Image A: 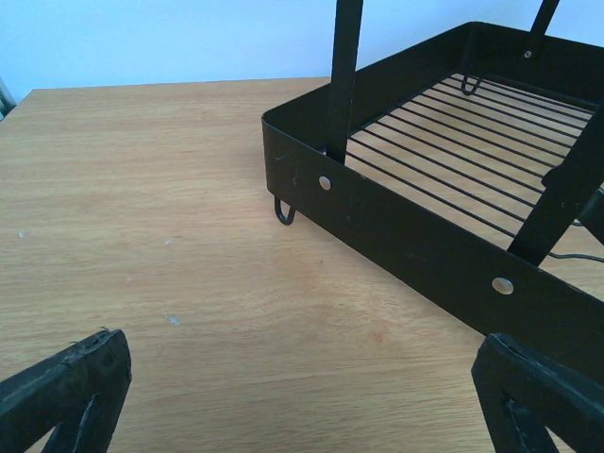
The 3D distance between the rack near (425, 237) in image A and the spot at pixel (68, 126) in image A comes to 35.0 cm.
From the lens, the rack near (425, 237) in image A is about 17.1 cm away.
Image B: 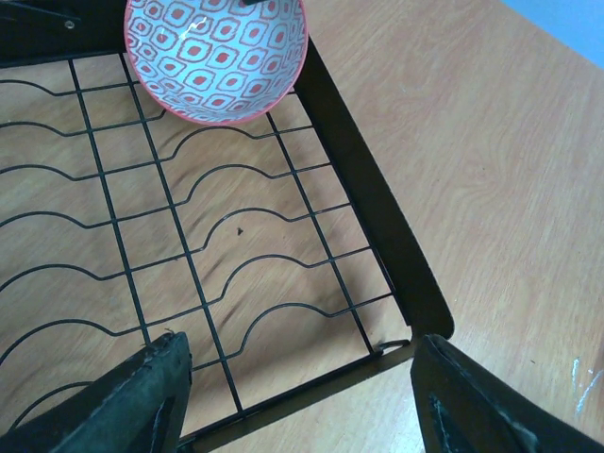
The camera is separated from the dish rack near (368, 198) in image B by 25.7 cm.
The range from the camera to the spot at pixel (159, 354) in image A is 18.9 cm.
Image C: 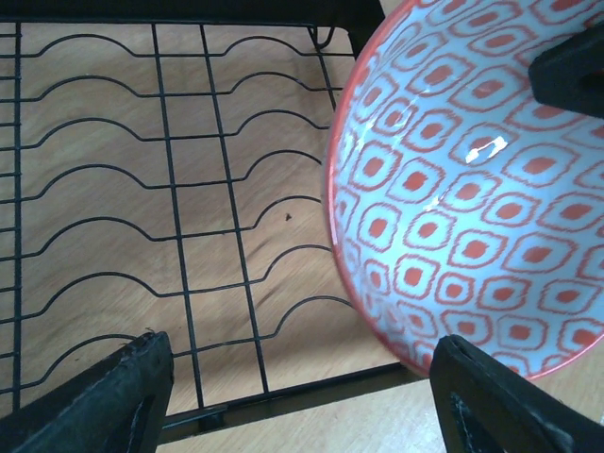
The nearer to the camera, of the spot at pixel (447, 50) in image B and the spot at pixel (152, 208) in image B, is the spot at pixel (152, 208) in image B.
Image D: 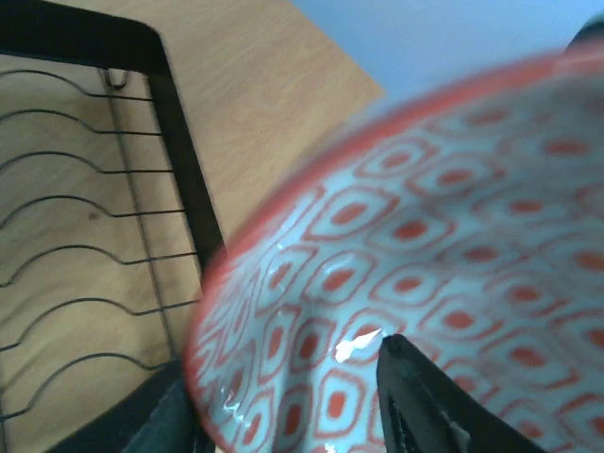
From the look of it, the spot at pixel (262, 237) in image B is 27.8 cm from the camera.
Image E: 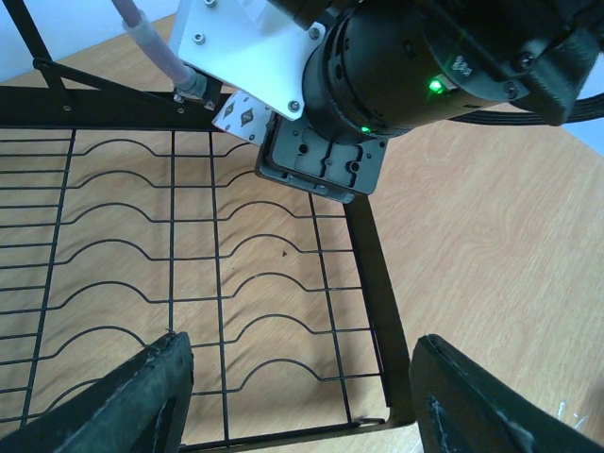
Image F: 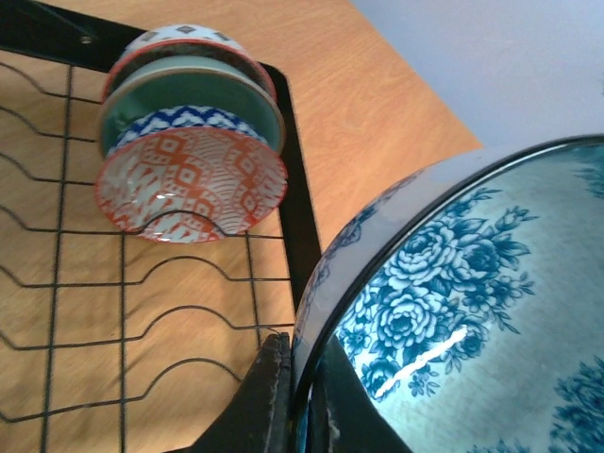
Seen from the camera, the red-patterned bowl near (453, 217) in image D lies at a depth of 11.8 cm.
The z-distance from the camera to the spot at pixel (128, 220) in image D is 28.5 cm.
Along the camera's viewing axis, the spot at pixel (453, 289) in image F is 13.0 cm out.
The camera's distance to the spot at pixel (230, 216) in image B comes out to 27.9 cm.
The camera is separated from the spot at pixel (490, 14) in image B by 43.4 cm.
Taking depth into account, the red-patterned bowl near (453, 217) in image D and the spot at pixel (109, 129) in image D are 29.1 cm apart.
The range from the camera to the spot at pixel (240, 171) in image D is 36.1 cm.
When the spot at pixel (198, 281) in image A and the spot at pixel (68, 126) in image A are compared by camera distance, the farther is the spot at pixel (68, 126) in image A.
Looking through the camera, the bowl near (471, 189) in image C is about 14.6 cm away.
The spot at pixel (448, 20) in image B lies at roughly 41.4 cm from the camera.
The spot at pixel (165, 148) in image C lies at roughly 27.5 cm from the camera.
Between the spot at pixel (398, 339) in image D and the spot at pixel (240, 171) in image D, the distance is 29.7 cm.
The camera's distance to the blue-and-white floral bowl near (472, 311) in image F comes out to 13.3 cm.
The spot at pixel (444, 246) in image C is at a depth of 14.4 cm.
